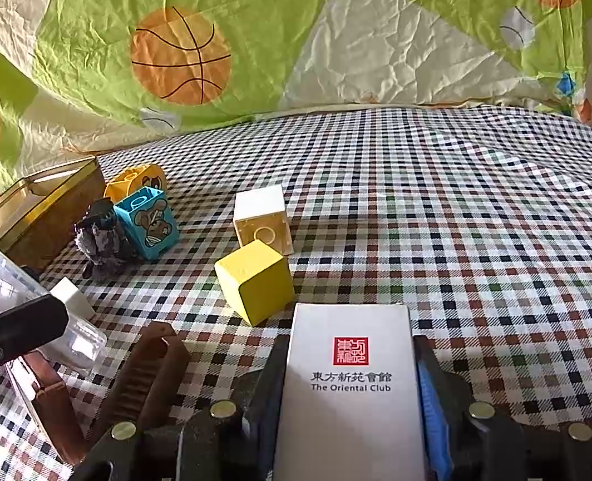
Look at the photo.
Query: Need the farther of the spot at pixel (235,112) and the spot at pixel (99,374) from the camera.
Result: the spot at pixel (235,112)
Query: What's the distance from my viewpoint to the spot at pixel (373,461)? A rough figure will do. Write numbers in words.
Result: seven centimetres
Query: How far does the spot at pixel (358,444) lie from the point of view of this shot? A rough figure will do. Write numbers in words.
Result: eight centimetres
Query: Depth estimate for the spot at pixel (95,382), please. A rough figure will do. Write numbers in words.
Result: fifteen centimetres
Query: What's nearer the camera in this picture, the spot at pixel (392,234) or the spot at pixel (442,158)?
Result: the spot at pixel (392,234)
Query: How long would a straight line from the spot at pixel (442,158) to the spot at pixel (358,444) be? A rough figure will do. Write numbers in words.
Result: twenty-nine centimetres
